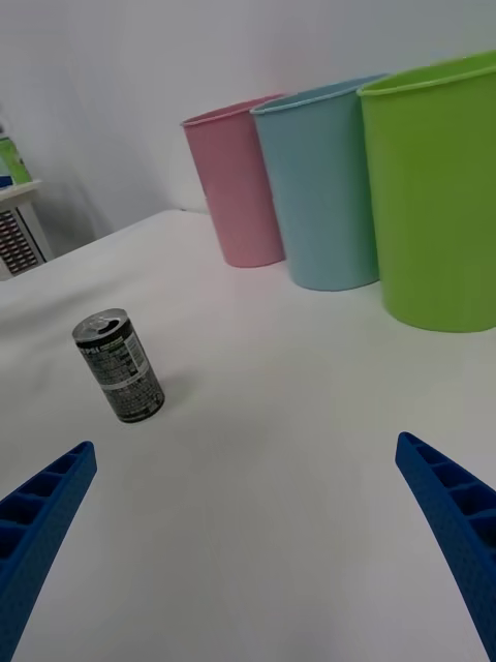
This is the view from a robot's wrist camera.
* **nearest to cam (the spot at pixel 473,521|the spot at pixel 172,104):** the spot at pixel 473,521
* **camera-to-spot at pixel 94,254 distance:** 929 mm
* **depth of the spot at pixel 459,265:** 356 mm
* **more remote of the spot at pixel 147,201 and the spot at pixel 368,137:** the spot at pixel 147,201
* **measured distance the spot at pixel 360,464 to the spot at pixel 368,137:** 284 mm
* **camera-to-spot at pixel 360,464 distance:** 296 mm
